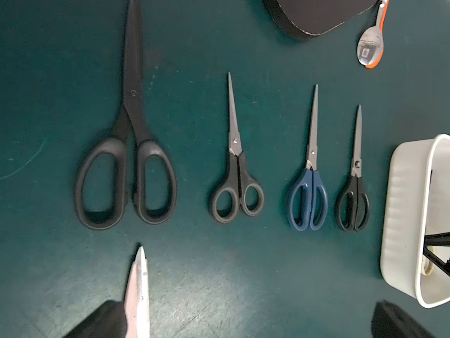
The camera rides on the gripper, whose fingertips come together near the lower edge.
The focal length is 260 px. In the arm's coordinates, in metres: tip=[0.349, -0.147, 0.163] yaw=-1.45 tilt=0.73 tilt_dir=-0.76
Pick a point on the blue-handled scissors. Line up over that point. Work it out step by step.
Blue-handled scissors: at (312, 217)
Where the gripper would land: (148, 229)
Error right in the picture ≈ 0.187 m
Error up in the picture ≈ -0.010 m (measured in the arm's xy plane; from this camera angle, the point appears above the landing spot)
Picture right, in the arm's axes = (cos(yaw), sin(yaw)) = (cos(-1.45), sin(-1.45)) = (0.121, -0.993)
Picture up, in the arm's axes = (-sin(yaw), cos(yaw)) = (0.993, 0.121)
Move = error right × picture right + error up × picture up = 0.187 × (0.121, -0.993) + (-0.010) × (0.993, 0.121) = (0.013, -0.187) m
New position = tip + move = (0.349, -0.147) + (0.013, -0.187) = (0.362, -0.334) m
Length of the move = √(0.013² + (-0.187)²) = 0.187 m
Lined up already (within 0.02 m)? 0.187 ≥ 0.02, so no
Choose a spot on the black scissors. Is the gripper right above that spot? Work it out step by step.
Black scissors: at (131, 120)
Where the gripper would land: (148, 229)
Error right in the picture ≈ -0.013 m
Error up in the picture ≈ 0.084 m
Picture right, in the arm's axes = (cos(yaw), sin(yaw)) = (cos(-1.45), sin(-1.45)) = (0.121, -0.993)
Picture up, in the arm's axes = (-sin(yaw), cos(yaw)) = (0.993, 0.121)
Move = error right × picture right + error up × picture up = -0.013 × (0.121, -0.993) + 0.084 × (0.993, 0.121) = (0.082, 0.023) m
New position = tip + move = (0.349, -0.147) + (0.082, 0.023) = (0.431, -0.124) m
Length of the move = √(0.082² + 0.023²) = 0.085 m
Lined up (within 0.02 m)? 0.085 ≥ 0.02, so no
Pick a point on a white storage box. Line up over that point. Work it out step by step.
White storage box: at (425, 202)
Where the gripper would land: (148, 229)
Error right in the picture ≈ 0.354 m
Error up in the picture ≈ -0.001 m
Picture right, in the arm's axes = (cos(yaw), sin(yaw)) = (cos(-1.45), sin(-1.45)) = (0.121, -0.993)
Picture up, in the arm's axes = (-sin(yaw), cos(yaw)) = (0.993, 0.121)
Move = error right × picture right + error up × picture up = 0.354 × (0.121, -0.993) + (-0.001) × (0.993, 0.121) = (0.042, -0.352) m
New position = tip + move = (0.349, -0.147) + (0.042, -0.352) = (0.391, -0.499) m
Length of the move = √(0.042² + (-0.352)²) = 0.354 m
Lined up already (within 0.02 m)? 0.354 ≥ 0.02, so no
